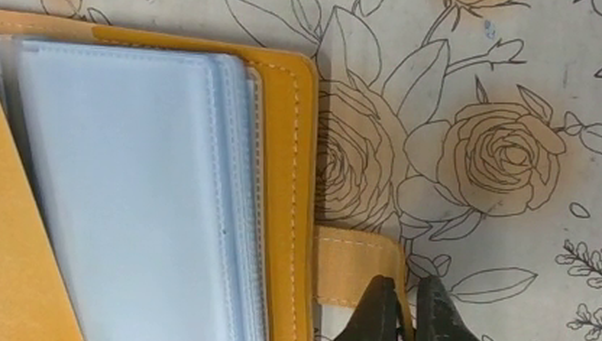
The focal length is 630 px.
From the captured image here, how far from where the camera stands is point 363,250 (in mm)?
148

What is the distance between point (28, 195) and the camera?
17.3 centimetres

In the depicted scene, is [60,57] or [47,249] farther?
[47,249]

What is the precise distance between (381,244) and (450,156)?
27mm

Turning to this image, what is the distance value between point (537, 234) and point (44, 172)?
124 millimetres

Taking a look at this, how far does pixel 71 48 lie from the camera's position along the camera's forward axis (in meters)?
0.156

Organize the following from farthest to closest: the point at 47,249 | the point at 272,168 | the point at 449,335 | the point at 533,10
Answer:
the point at 47,249
the point at 272,168
the point at 533,10
the point at 449,335

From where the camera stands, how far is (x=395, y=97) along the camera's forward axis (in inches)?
5.43

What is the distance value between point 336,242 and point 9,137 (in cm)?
8.4

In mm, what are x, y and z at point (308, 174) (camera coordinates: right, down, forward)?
(2, 1, 146)

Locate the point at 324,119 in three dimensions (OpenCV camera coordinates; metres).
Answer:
(0.006, -0.012, 0.147)

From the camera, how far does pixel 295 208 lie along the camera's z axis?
0.149m

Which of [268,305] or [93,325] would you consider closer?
[268,305]

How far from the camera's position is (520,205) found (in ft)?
0.434

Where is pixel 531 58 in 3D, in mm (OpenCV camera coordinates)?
(47, -23, 123)

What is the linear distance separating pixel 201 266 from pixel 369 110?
56 mm

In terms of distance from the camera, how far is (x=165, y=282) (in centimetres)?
16.5

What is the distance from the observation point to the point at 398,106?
0.138m

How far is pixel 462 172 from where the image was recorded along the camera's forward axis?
13.6 centimetres

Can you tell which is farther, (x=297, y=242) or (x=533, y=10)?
(x=297, y=242)

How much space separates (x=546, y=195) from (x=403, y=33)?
0.152ft

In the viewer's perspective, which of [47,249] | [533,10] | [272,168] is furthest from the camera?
[47,249]

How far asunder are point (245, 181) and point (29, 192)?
61 millimetres
